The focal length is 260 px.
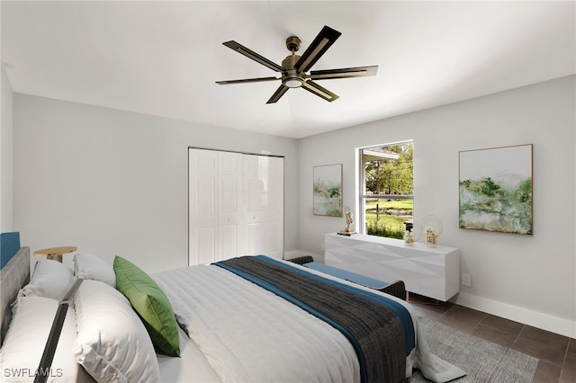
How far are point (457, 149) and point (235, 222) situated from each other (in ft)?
11.6

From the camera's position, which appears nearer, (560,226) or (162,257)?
(560,226)

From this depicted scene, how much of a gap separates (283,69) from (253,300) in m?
1.75

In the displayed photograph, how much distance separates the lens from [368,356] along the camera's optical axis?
4.53 ft

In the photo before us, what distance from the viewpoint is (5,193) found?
2502 mm

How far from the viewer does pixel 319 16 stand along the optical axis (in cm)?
209

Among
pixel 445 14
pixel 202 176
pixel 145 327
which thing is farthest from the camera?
pixel 202 176

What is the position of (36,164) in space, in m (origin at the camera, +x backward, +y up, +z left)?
(-2.97, 0.31, 2.90)

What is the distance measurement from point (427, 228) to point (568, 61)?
2.18 m

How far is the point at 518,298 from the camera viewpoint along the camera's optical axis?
2.82 m

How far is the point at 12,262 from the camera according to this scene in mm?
1449

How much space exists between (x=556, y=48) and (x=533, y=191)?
137 centimetres

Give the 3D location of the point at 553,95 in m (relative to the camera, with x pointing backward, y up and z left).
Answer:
(-2.62, 0.97, -2.70)

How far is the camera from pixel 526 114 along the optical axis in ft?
9.11

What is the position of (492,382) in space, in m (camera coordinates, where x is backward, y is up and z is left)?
(-1.88, -1.40, -1.50)

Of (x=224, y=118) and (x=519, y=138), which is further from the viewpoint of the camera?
(x=224, y=118)

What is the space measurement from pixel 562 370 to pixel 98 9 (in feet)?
14.9

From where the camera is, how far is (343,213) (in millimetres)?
4656

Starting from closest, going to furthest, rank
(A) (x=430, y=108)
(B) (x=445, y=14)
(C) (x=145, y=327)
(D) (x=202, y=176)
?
(C) (x=145, y=327) < (B) (x=445, y=14) < (A) (x=430, y=108) < (D) (x=202, y=176)

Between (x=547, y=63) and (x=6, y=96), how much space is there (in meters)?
5.17

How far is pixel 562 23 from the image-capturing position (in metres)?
1.95

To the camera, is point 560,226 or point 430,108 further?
point 430,108

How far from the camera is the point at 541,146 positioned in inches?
106
